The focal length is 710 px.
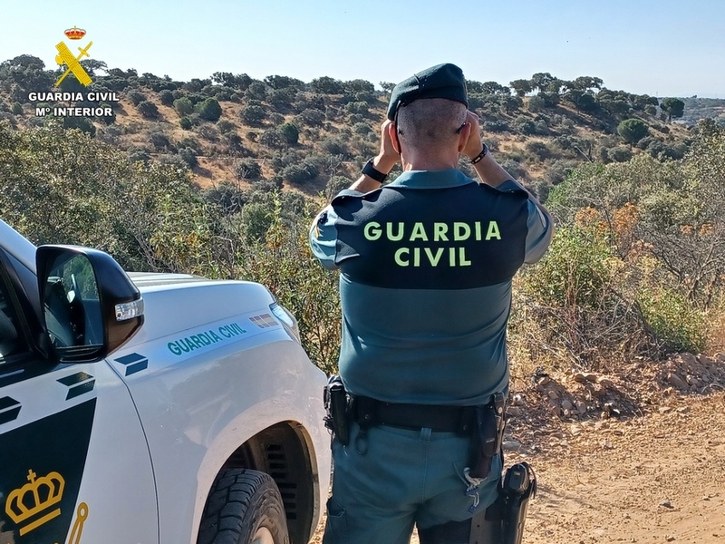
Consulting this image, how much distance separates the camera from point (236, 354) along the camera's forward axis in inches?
90.8

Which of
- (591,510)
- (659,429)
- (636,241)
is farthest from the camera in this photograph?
(636,241)

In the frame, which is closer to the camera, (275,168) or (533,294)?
(533,294)

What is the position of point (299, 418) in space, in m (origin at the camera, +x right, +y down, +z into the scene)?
(-0.23, 0.54, 2.62)

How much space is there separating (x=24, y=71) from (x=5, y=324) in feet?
125

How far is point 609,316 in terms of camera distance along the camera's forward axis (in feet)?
21.9

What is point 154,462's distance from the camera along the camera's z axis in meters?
1.84

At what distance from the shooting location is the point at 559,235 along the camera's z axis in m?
7.29

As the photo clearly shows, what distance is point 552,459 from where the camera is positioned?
189 inches

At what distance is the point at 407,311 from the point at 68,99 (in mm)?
33936

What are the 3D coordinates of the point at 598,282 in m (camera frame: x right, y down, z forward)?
(2.26, 0.10, 6.83)

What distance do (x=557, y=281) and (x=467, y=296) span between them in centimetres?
519

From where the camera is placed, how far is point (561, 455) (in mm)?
4863

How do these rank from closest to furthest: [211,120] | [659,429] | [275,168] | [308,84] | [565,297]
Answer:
[659,429], [565,297], [275,168], [211,120], [308,84]

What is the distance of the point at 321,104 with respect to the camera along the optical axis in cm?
4072

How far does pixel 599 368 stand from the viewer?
6.24 m

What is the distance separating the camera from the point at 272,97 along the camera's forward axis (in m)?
40.3

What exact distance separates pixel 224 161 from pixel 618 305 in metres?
23.8

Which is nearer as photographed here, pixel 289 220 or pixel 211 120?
pixel 289 220

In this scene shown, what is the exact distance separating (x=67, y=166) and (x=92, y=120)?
19.1m

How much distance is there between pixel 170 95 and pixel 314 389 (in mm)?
37851

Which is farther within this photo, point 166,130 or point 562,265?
point 166,130

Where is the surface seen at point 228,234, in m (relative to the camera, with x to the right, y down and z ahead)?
(-1.18, -0.33, 6.34)
